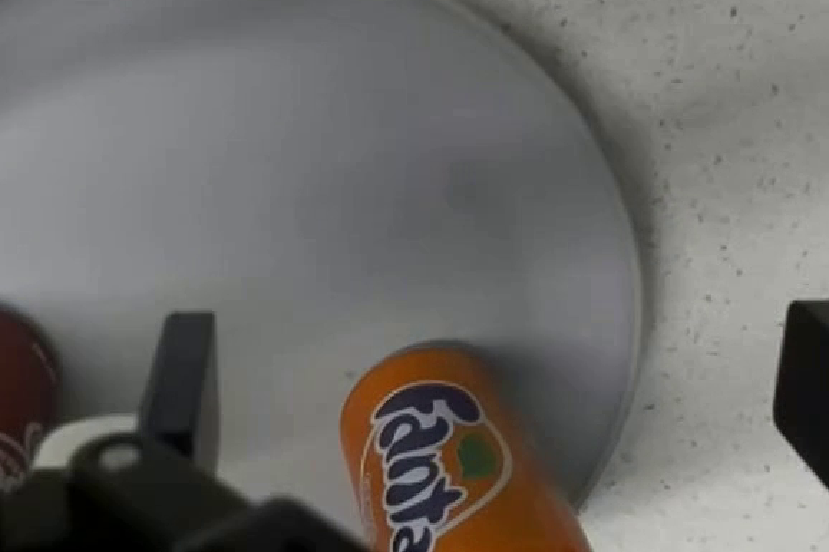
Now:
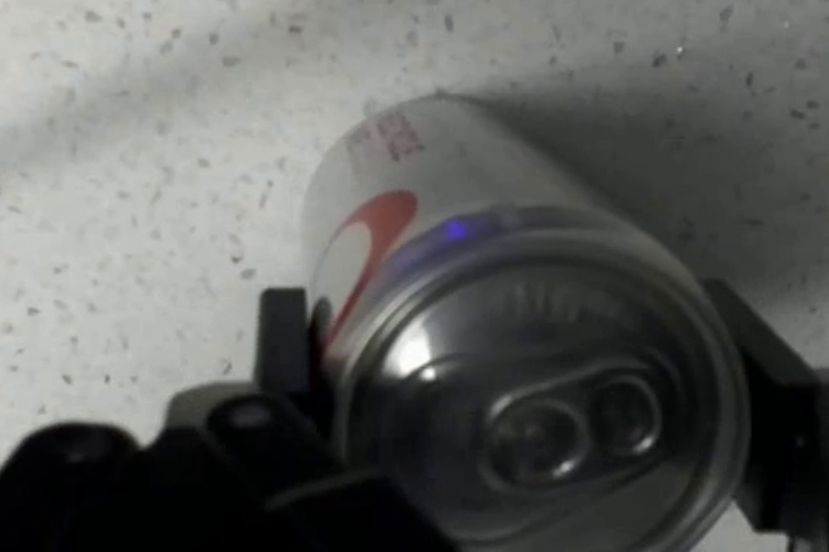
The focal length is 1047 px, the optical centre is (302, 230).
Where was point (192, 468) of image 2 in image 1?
on the gripper
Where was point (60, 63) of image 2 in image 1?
out of view
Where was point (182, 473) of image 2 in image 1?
on the gripper
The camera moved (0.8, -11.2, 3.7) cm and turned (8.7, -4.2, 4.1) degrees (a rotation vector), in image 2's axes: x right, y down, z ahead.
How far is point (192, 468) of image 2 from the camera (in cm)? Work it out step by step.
Match in image 1: it moves with the camera, so can't triangulate
Estimated depth ≈ 11.8 cm
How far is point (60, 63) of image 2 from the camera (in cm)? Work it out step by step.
Match in image 1: out of view, so can't triangulate
Estimated depth ≈ 22.2 cm
